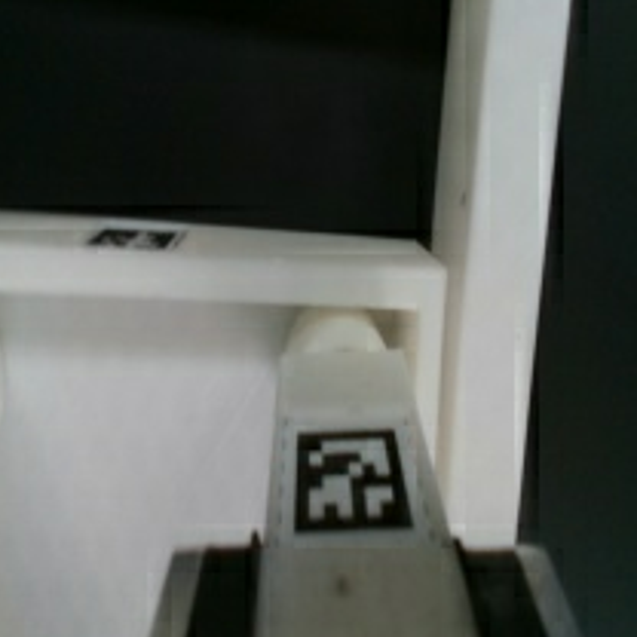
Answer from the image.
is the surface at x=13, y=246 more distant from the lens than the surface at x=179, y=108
nope
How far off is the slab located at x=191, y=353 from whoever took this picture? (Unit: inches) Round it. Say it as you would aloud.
six inches
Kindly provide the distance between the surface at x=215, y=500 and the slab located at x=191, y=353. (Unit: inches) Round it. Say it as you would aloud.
one inch
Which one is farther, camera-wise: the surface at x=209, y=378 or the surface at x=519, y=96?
the surface at x=209, y=378
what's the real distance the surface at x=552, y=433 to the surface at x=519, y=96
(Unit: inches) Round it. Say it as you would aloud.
three inches
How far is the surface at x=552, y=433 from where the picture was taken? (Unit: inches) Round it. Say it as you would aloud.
six inches
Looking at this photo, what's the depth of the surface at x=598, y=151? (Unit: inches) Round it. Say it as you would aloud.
six inches
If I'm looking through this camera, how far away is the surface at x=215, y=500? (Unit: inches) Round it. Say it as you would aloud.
six inches
